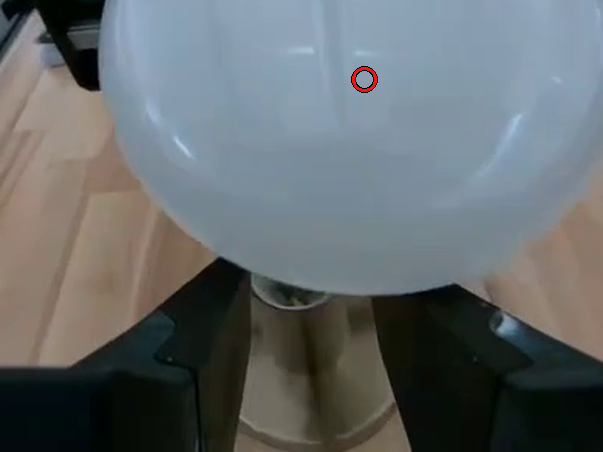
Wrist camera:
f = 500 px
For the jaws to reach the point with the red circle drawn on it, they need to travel 0.1 inches right, 1.7 inches up and 0.9 inches back.
